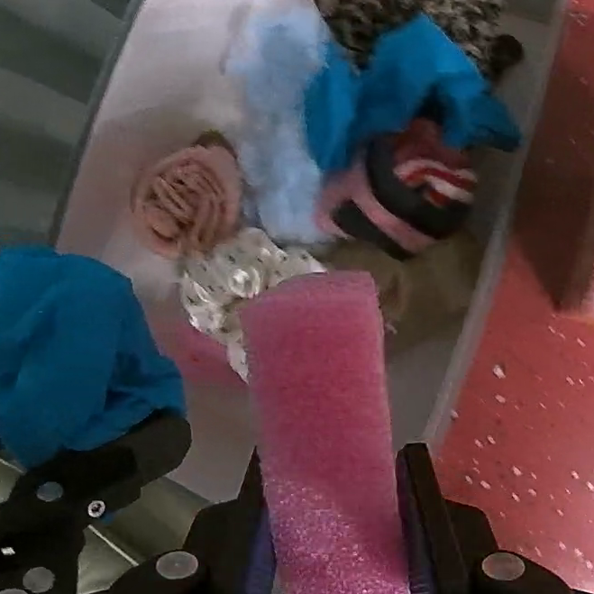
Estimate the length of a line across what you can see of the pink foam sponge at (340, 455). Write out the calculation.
Real size: about 2.3 cm
Edges: (260, 465), (392, 450)
Size in pixels = sqrt((392 - 260)^2 + (465 - 450)^2) = 133 px
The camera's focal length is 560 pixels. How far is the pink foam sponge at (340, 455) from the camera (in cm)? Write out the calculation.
Distance from the camera = focal length * real size / size in pixels = 560 * 2.3 / 133 = 9.7 cm
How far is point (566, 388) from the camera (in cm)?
25.8
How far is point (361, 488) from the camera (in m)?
0.092
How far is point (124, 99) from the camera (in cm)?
25.2
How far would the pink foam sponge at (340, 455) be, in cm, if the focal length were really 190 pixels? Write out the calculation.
Distance from the camera = focal length * real size / size in pixels = 190 * 2.3 / 133 = 3.3 cm
